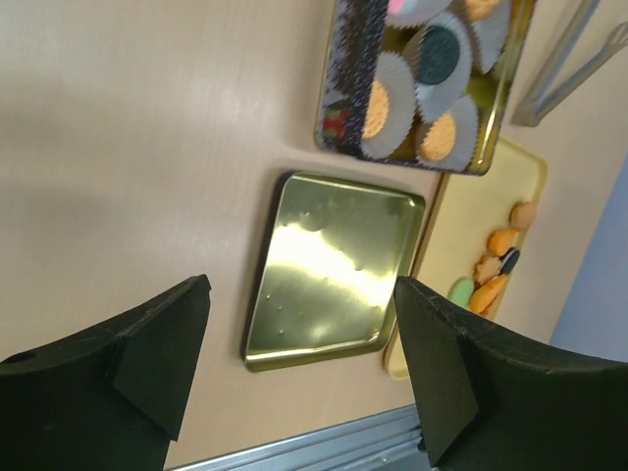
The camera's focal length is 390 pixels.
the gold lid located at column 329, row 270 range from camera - 35.5 cm
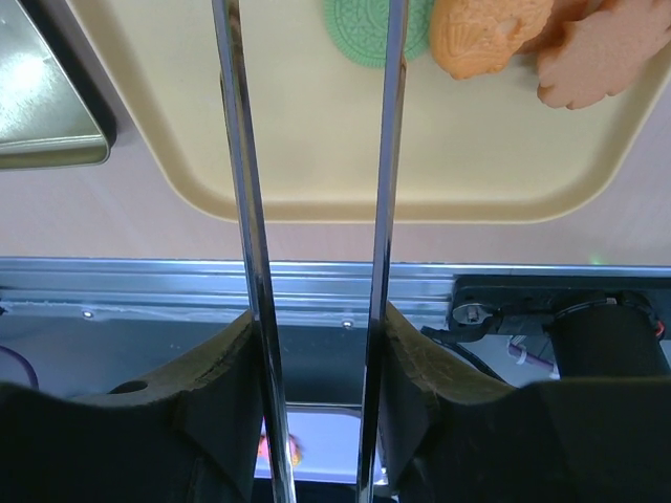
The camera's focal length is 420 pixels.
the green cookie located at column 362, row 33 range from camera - 15.4 cm
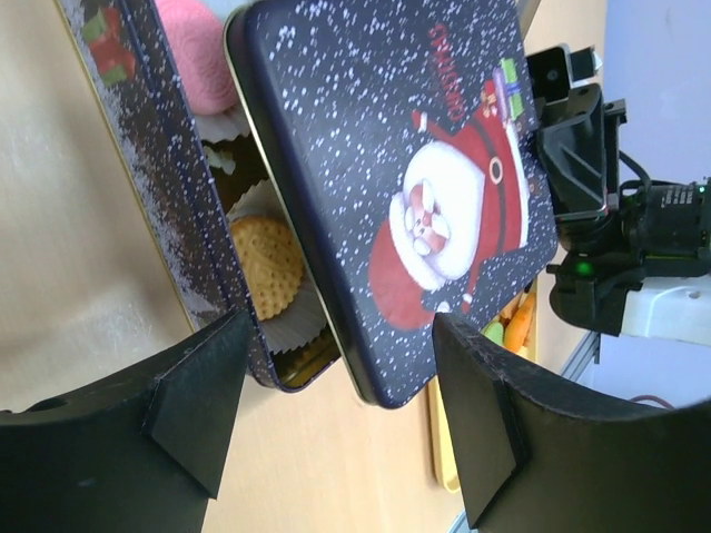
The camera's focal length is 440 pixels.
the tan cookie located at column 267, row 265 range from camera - 19.7 cm
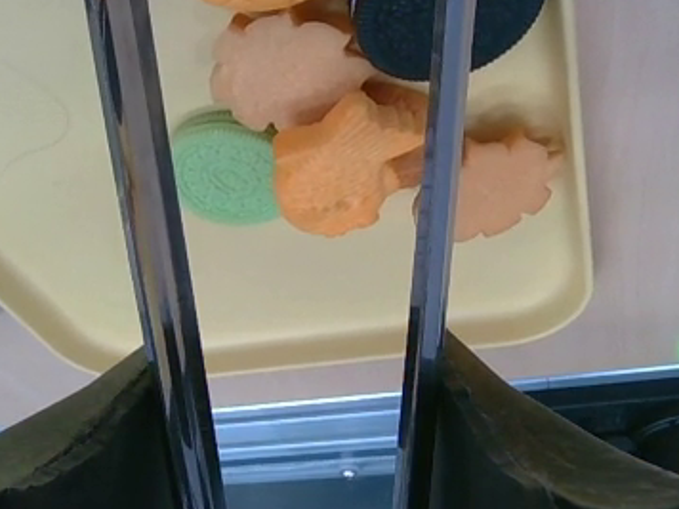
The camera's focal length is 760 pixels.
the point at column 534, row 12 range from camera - 17.9 cm
